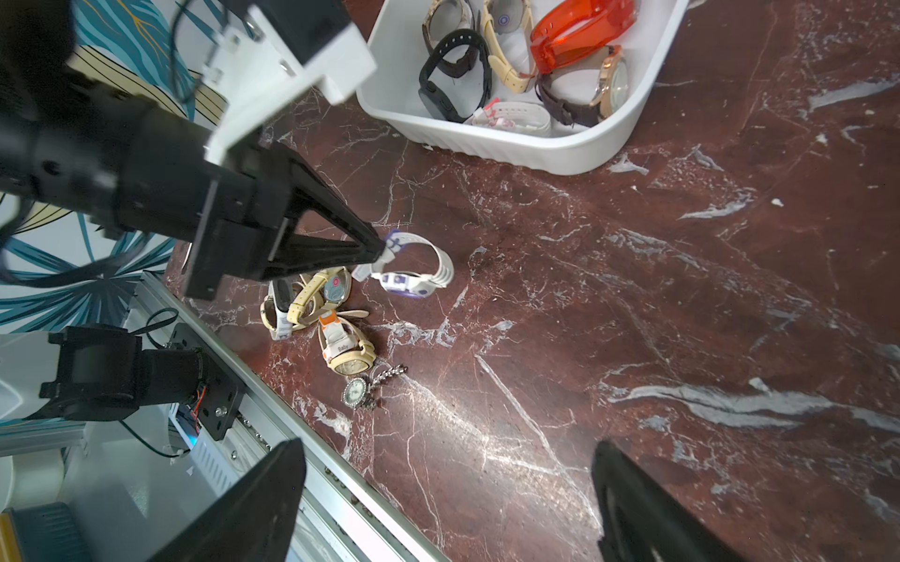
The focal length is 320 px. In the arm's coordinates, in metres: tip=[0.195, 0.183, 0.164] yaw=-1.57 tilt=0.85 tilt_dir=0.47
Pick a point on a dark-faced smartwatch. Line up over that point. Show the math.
Dark-faced smartwatch: at (436, 100)
Where the gripper would land: (541, 407)
Offset right in the picture ~ -0.060 m
Offset up in the picture ~ 0.232 m
Picture right, in the arm's axes = (cos(yaw), sin(yaw)) = (cos(-1.57), sin(-1.57)) = (0.001, -1.000)
Picture up, in the arm's axes = (-sin(yaw), cos(yaw)) = (1.000, 0.001)
Move = offset right * picture right + offset up * picture up = -0.060 * (0.001, -1.000) + 0.232 * (1.000, 0.001) = (0.232, 0.060) m
Target = tip + move = (0.195, 0.183) + (0.232, 0.060) = (0.427, 0.243) m
Length of the move = sqrt(0.232**2 + 0.060**2) = 0.240 m
Lined up before the move (within 0.02 m)? 0.240 >= 0.02, so no
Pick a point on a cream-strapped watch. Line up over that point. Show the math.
Cream-strapped watch: at (348, 352)
Where the gripper would land: (541, 407)
Offset right in the picture ~ -0.159 m
Offset up in the picture ~ 0.038 m
Picture right, in the arm's axes = (cos(yaw), sin(yaw)) = (cos(-1.57), sin(-1.57)) = (0.001, -1.000)
Picture up, in the arm's axes = (-sin(yaw), cos(yaw)) = (1.000, 0.001)
Move = offset right * picture right + offset up * picture up = -0.159 * (0.001, -1.000) + 0.038 * (1.000, 0.001) = (0.038, 0.159) m
Target = tip + move = (0.195, 0.183) + (0.038, 0.159) = (0.233, 0.342) m
Length of the move = sqrt(0.038**2 + 0.159**2) = 0.163 m
Lined up before the move (within 0.02 m)? 0.163 >= 0.02, so no
